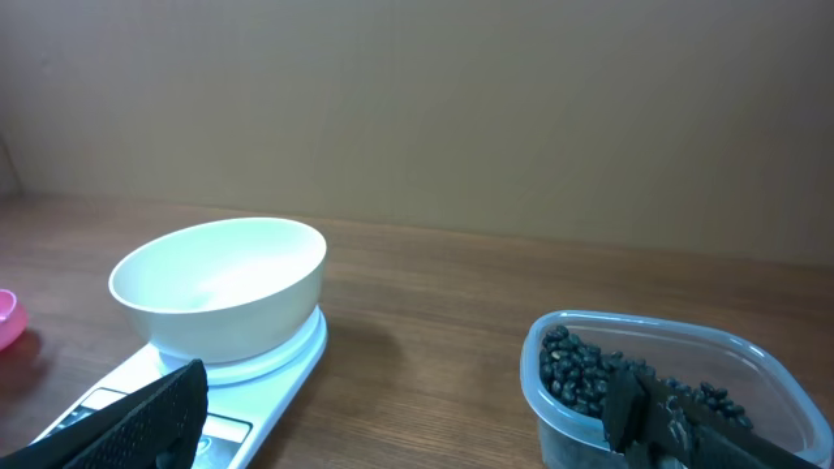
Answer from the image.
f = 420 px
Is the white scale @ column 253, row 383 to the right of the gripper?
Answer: nope
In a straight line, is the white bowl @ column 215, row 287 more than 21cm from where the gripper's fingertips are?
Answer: yep
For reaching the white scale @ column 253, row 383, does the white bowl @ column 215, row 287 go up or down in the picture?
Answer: down
